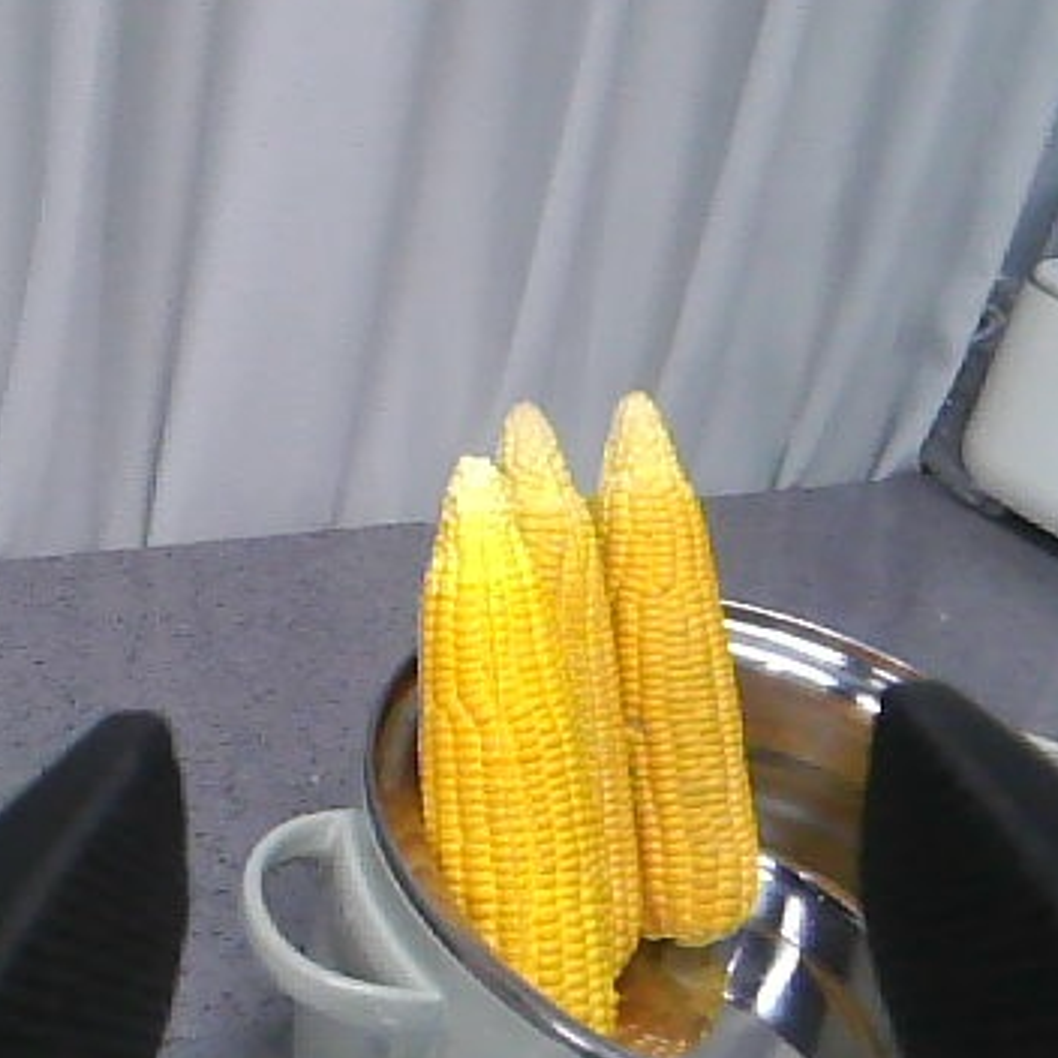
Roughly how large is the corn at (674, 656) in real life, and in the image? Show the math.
Physical size ~ 18.0 cm
Edge pixels: (645, 396), (707, 940)
Apparent size = sqrt((707 - 645)**2 + (940 - 396)**2) = 548 px
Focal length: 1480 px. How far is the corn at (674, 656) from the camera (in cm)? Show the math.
Distance = focal length * physical size / apparent size = 1480 * 18.0 / 548 = 48.6 cm
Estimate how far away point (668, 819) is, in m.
0.479
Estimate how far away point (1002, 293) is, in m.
1.010
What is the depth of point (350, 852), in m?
0.401
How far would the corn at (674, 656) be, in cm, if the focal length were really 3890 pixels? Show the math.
Distance = focal length * physical size / apparent size = 3890 * 18.0 / 548 = 127.8 cm
